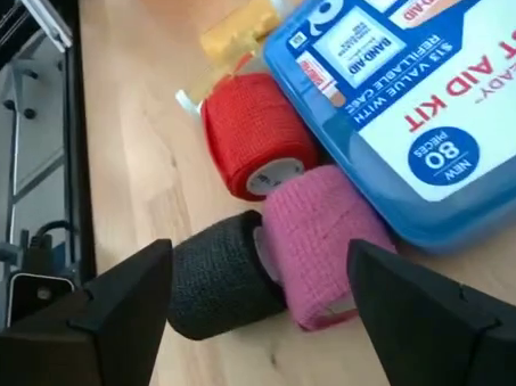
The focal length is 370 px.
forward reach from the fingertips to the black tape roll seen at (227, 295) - 37 mm
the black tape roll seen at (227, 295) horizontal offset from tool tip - left by 12 mm
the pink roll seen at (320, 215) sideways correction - right by 24 mm
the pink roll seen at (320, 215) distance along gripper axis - 34 mm
